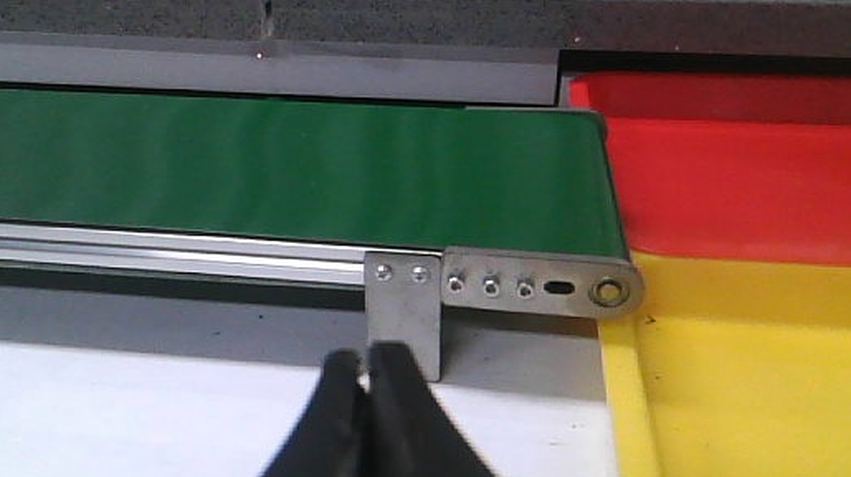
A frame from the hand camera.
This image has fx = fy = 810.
**Question:** Would you say the yellow tray at [749, 373] is left or right of the gripper?
**Answer:** Right.

**Question:** To get my fingers lined up with the bare long green belt at [47, 175], which way and how far do I move sideways? Round it.
**Answer:** Left by 16 cm.

**Question:** Along the approach axis only, how far from the fingertips to the bare long green belt at [47, 175]? Round it.
**Answer:** 29 cm.

**Question:** How far is the yellow tray at [749, 373] beyond where the jaws currently end, along the gripper axis? Round it.
**Answer:** 22 cm.

